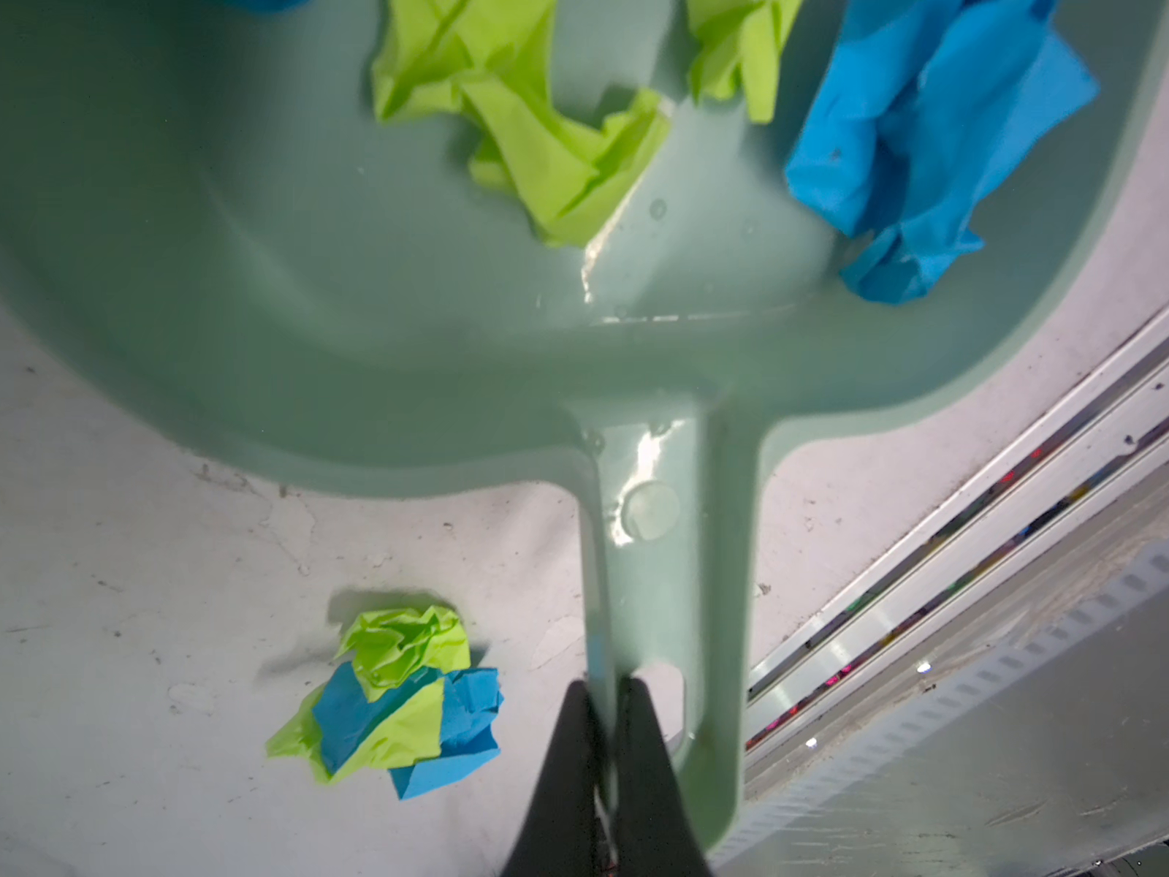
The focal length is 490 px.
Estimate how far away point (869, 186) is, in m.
0.08
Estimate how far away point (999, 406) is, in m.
0.13
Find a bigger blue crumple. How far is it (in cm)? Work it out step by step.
Location: (950, 80)
Opposite edges: (834, 55), (1003, 181)
Size in pixels = √((1003 - 834)² + (181 - 55)²) = 211 px
Actual size ≈ 3.0 cm
Depth = focal length × actual size / size in pixels = 490 × 3.0 / 211 = 7.0 cm
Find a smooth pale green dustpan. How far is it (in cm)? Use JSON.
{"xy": [264, 260], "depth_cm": 7.7}
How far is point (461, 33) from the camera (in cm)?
6.6
